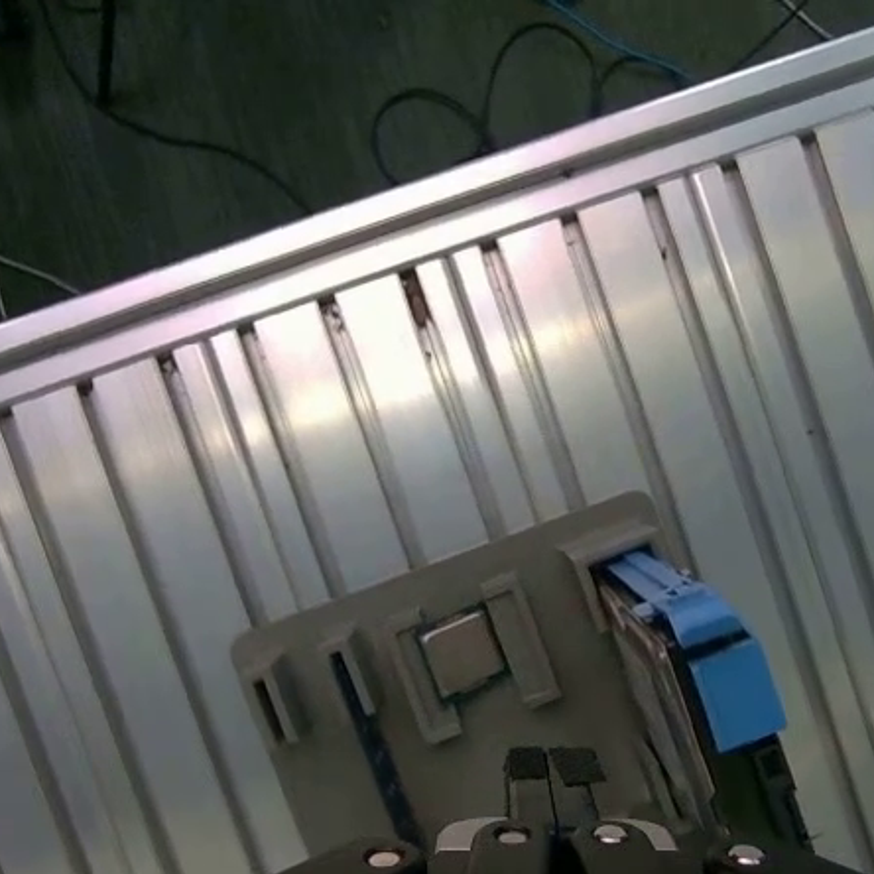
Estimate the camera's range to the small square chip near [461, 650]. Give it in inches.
14
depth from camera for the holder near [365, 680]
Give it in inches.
14
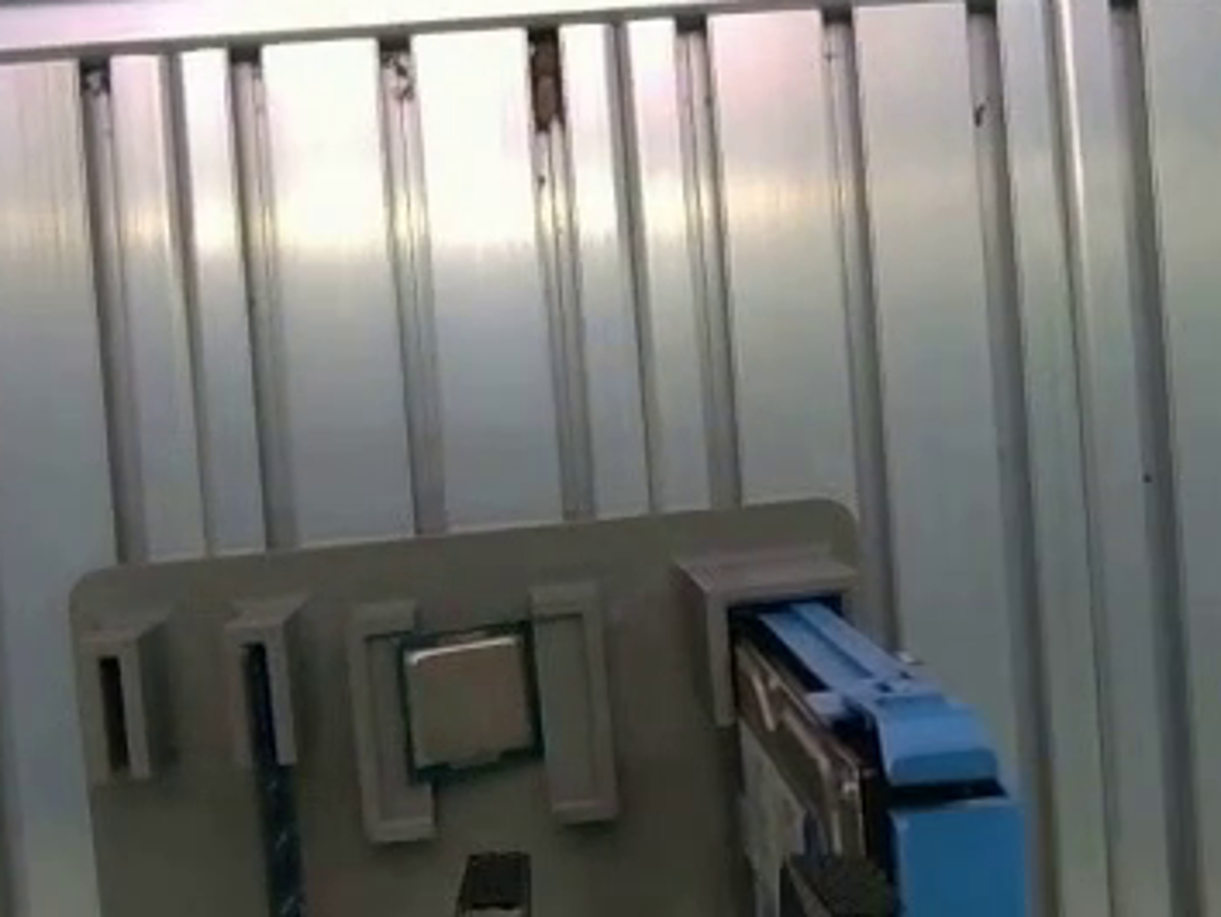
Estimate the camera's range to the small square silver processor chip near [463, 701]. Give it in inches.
14
